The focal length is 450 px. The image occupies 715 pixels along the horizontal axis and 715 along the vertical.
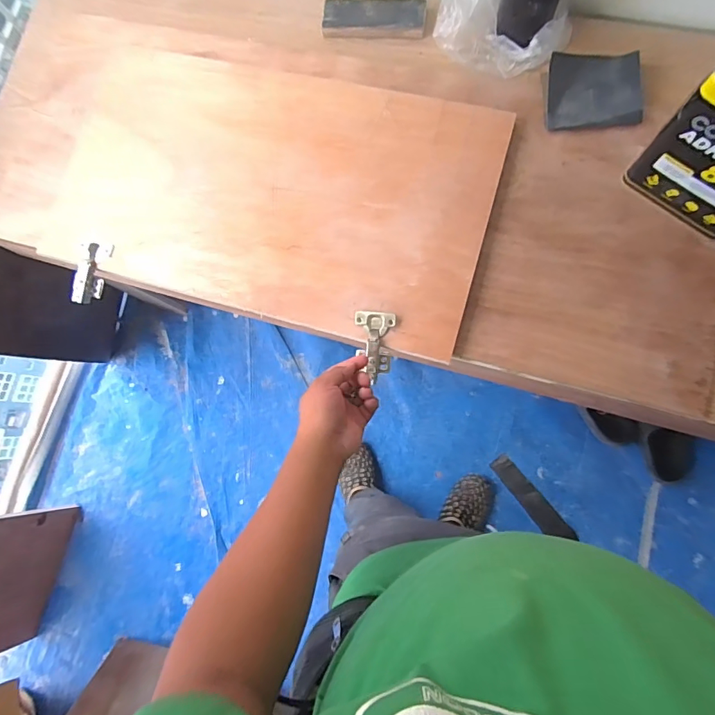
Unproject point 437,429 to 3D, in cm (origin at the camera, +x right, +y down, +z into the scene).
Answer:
(22.5, 20.5, 127.6)

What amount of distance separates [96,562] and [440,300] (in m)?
1.30

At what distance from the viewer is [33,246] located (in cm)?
76.7

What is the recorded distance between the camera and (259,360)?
1351 millimetres

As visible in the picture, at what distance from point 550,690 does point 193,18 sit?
1056mm

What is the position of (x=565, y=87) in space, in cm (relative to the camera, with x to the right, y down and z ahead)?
(32.2, -41.7, 71.4)

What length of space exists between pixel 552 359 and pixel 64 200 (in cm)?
84.9

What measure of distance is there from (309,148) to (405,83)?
20.5 cm

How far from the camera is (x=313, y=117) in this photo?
2.434 feet

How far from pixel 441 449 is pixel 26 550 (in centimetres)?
120.5

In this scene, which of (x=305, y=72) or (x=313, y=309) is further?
(x=305, y=72)

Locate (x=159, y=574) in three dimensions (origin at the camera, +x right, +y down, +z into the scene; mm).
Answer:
(-582, 640, 1302)

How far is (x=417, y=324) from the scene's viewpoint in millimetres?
679

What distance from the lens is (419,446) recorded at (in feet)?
4.19

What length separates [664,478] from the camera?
1170mm

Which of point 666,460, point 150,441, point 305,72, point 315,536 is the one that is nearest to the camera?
point 315,536

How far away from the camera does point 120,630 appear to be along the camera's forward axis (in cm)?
130.3

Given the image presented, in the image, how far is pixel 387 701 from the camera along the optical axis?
20.4 cm

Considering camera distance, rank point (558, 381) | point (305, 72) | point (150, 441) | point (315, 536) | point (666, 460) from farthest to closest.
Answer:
point (150, 441), point (666, 460), point (305, 72), point (558, 381), point (315, 536)

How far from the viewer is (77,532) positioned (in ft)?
4.41

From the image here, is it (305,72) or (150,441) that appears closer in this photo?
(305,72)

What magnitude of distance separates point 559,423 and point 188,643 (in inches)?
45.39
